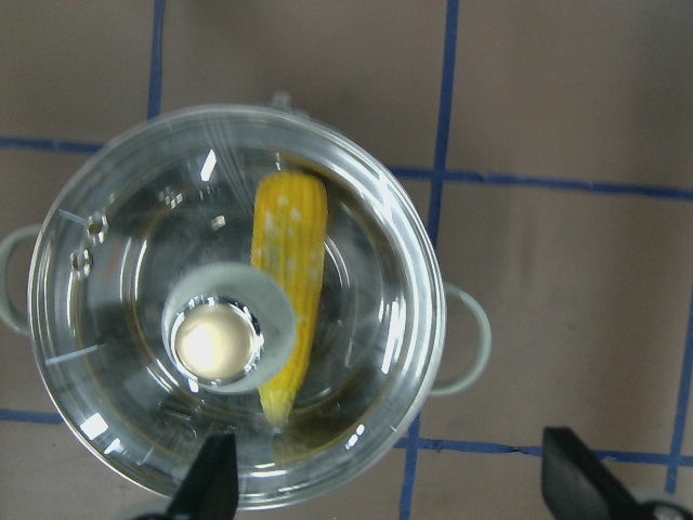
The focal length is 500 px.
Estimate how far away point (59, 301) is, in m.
0.304
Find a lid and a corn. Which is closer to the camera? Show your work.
Lid: at (169, 311), depth ≈ 26.0 cm
Corn: at (289, 226), depth ≈ 33.2 cm
Depths: 26.0 < 33.2
Closer: lid
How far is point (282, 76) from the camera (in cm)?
41.2
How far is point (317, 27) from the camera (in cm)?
41.0
